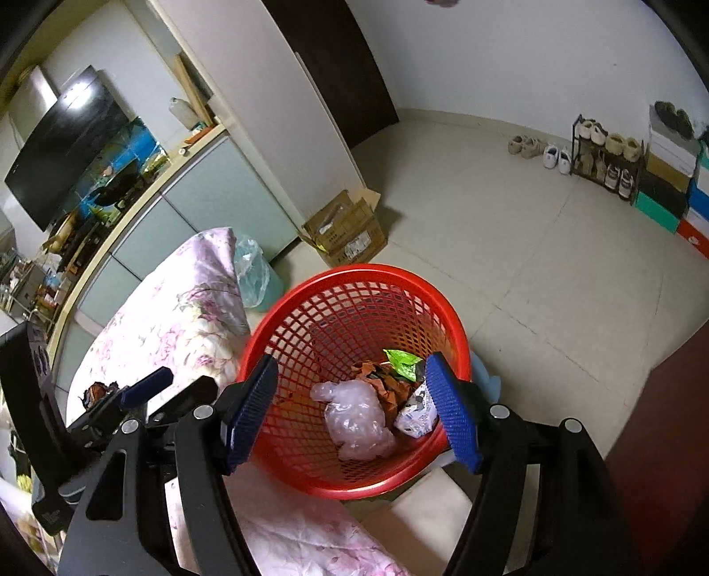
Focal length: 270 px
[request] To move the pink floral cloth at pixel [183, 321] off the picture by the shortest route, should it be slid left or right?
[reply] left
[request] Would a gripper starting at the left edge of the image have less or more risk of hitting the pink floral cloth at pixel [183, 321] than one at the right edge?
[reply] more
